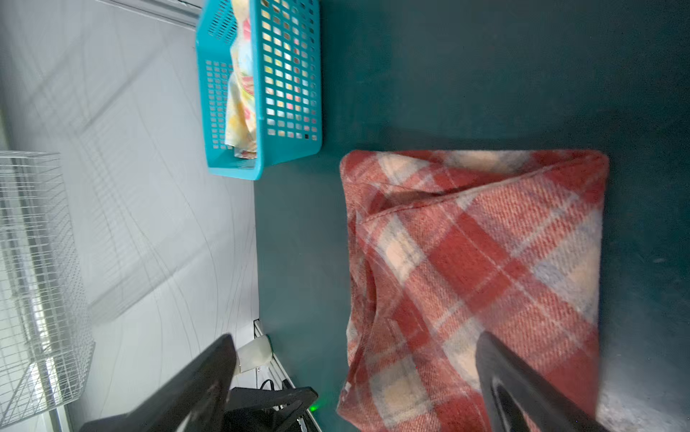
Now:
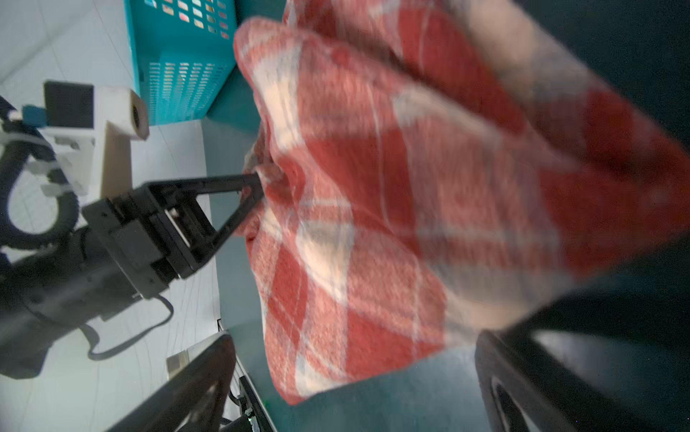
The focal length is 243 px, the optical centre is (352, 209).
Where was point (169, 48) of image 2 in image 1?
[277, 160]
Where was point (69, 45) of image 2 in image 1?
[143, 82]
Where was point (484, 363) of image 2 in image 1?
on the gripper
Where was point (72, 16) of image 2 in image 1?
[147, 54]
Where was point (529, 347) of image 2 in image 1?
out of view
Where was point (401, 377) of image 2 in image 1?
out of view
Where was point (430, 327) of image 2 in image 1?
out of view
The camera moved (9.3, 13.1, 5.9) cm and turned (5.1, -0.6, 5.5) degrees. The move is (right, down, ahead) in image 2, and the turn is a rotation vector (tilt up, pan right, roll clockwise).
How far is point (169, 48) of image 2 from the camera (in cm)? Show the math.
Match in image 1: (277, 160)
Lens distortion: small, but non-square pixels can throw off triangulation
Estimated depth ≈ 24.5 cm
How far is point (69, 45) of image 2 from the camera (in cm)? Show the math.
Match in image 1: (143, 82)
Lens distortion: small, but non-square pixels can throw off triangulation
Estimated depth ≈ 45.2 cm
